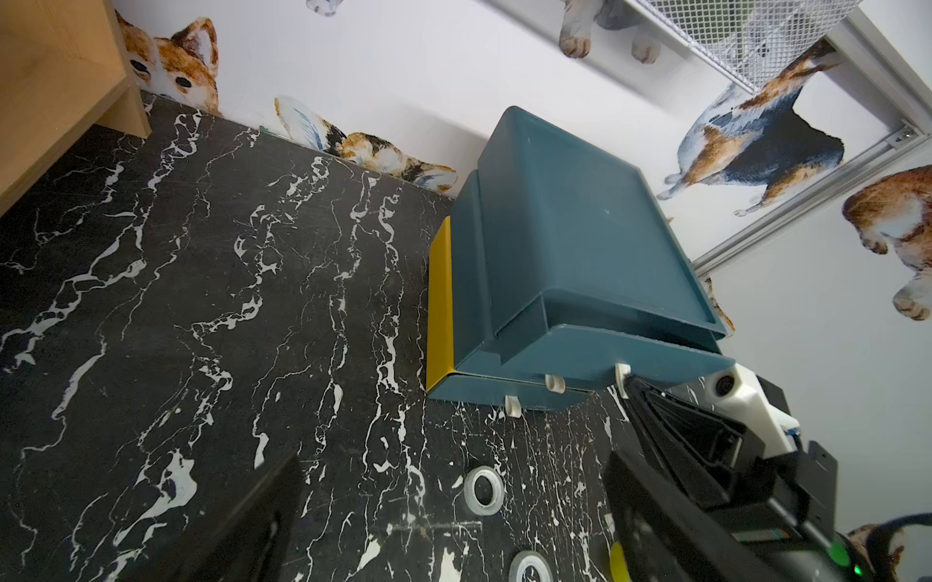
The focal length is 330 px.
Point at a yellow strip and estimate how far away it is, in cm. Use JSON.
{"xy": [441, 263], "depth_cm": 40.2}
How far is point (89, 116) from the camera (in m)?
0.30
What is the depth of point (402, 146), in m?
0.53
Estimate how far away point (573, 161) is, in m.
0.32
